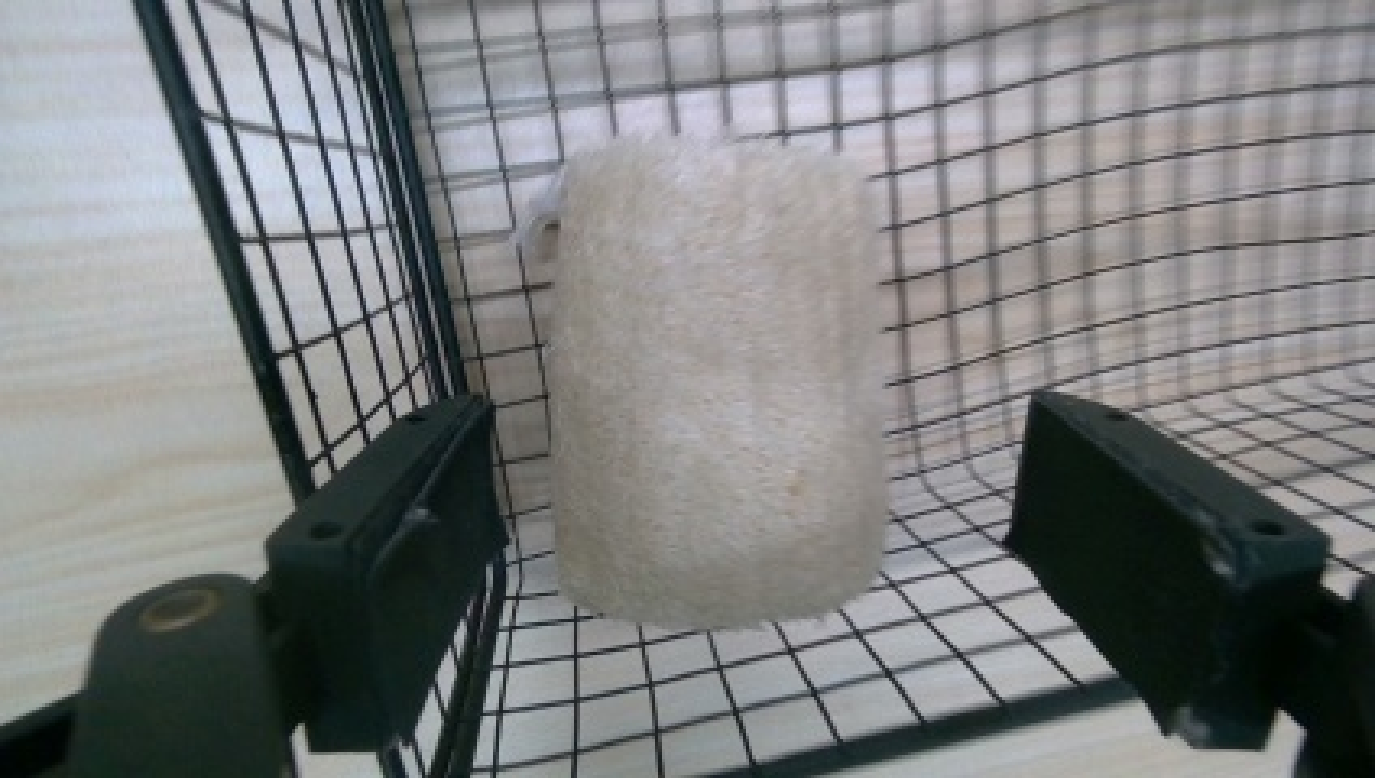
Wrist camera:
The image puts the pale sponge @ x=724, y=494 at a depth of 10.6 centimetres.
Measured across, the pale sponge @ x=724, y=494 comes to 5.3 centimetres.
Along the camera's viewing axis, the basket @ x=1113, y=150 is 17.6 centimetres out.
